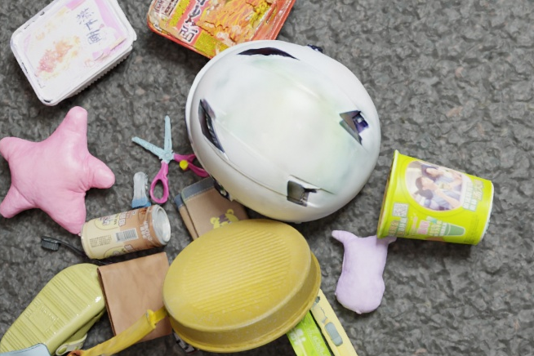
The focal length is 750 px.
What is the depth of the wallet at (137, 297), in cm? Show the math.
Edge pixels: (132, 259), (149, 340)
Real size ≈ 11.4 cm
Size in pixels = sqrt((149 - 132)^2 + (340 - 259)^2) = 83 px
Depth = focal length * real size / size in pixels = 750 * 11.4 / 83 = 103.0 cm
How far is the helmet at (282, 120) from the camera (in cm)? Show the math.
Edge pixels: (186, 130), (381, 130)
Real size ≈ 24.1 cm
Size in pixels = 381 - 186 = 195 px
Depth = focal length * real size / size in pixels = 750 * 24.1 / 195 = 92.7 cm
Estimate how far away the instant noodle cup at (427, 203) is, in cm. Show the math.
Edge pixels: (385, 194), (490, 217)
Real size ≈ 13.2 cm
Size in pixels = sqrt((490 - 385)^2 + (217 - 194)^2) = 107 px
Depth = focal length * real size / size in pixels = 750 * 13.2 / 107 = 92.5 cm
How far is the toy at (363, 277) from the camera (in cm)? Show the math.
Edge pixels: (363, 236), (363, 313)
Real size ≈ 9.9 cm
Size in pixels = 313 - 236 = 77 px
Depth = focal length * real size / size in pixels = 750 * 9.9 / 77 = 96.4 cm
